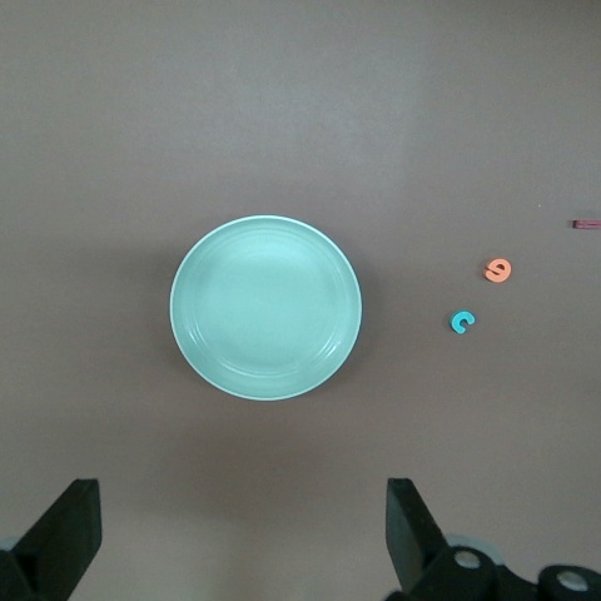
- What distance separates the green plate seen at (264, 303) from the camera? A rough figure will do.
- About 0.52 metres
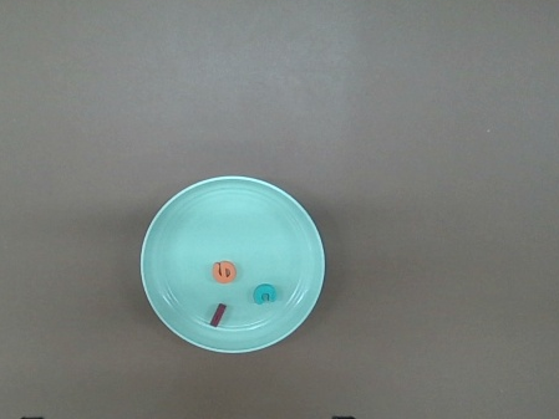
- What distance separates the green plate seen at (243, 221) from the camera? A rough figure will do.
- About 0.53 metres
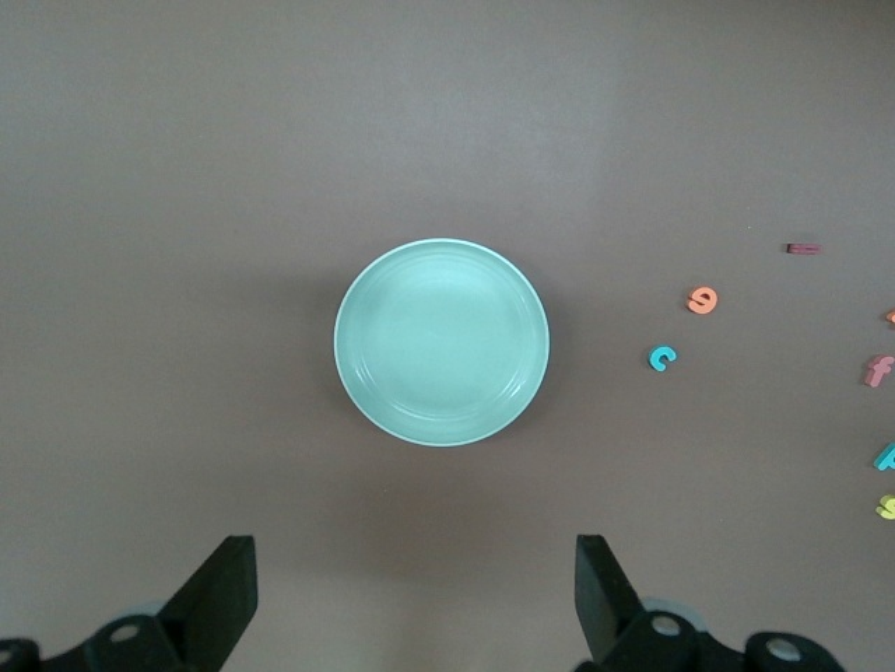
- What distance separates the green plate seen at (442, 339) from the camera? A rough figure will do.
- About 0.52 metres
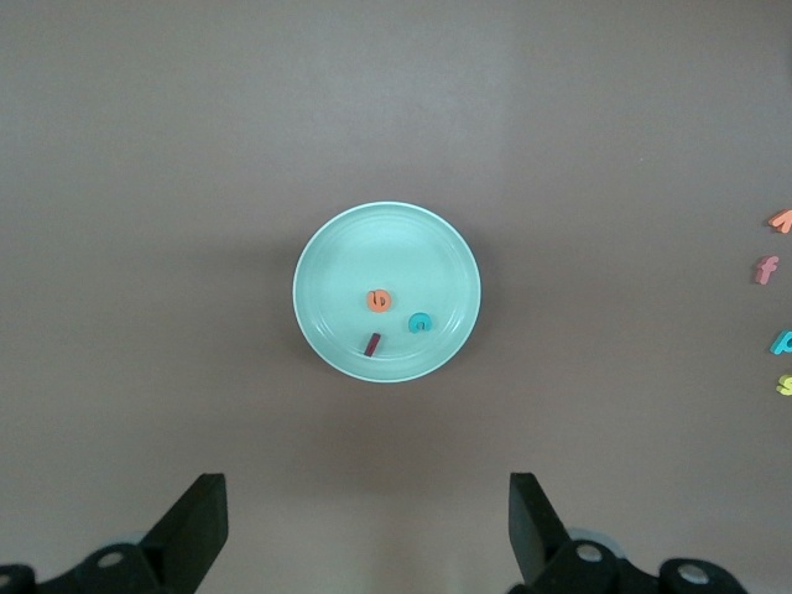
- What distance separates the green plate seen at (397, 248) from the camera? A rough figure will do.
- About 0.51 metres
